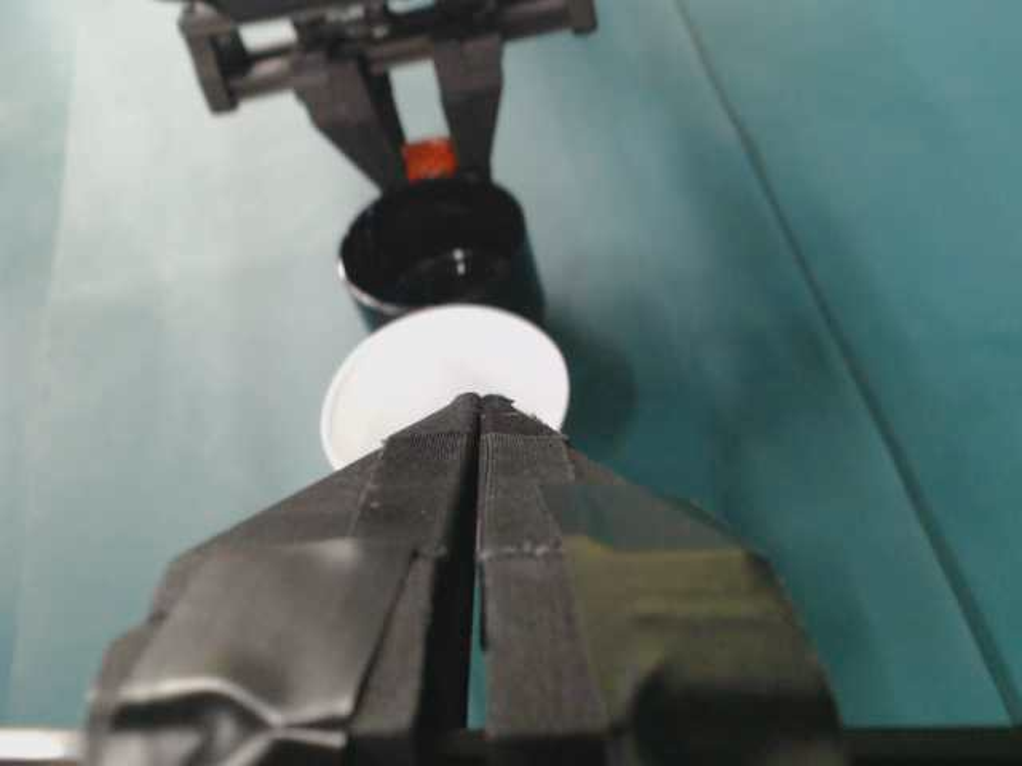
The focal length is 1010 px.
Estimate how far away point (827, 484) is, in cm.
36.2
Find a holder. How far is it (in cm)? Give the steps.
Location: (439, 257)
Endpoints: (343, 239), (529, 249)
Span in pixels = √((529 - 343)² + (249 - 239)²) = 186 px
True span ≈ 7.3 cm
Depth = focal length · true span / span in pixels = 1010 · 7.3 / 186 = 39.6 cm
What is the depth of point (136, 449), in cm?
41.7
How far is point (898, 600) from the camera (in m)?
0.334
